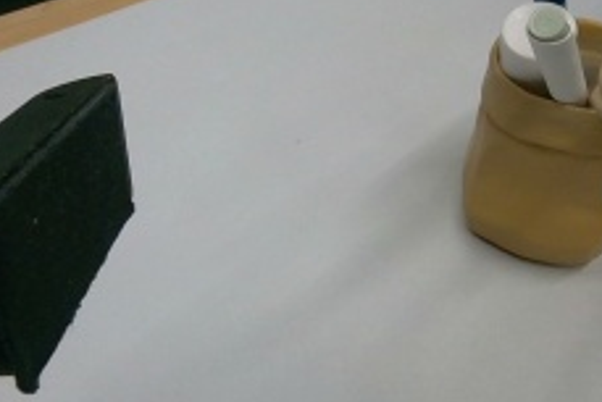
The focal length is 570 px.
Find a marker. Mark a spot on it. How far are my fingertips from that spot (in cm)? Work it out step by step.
Where the fingertips would meet: at (353, 106), depth ≈ 10.8 cm
Marker: at (550, 27), depth ≈ 16.0 cm
Forward = object depth - fingertip depth = 16.0 - 10.8 = 5.2 cm
Right of the fingertips ≈ 5.8 cm
Down from the fingertips ≈ -2.5 cm
Distance = √(forward² + right² + down²) = √(5.2² + 5.8² + (-2.5)²) = 8.2 cm
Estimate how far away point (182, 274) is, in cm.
24.2
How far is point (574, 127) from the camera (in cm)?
20.4
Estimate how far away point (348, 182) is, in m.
0.29
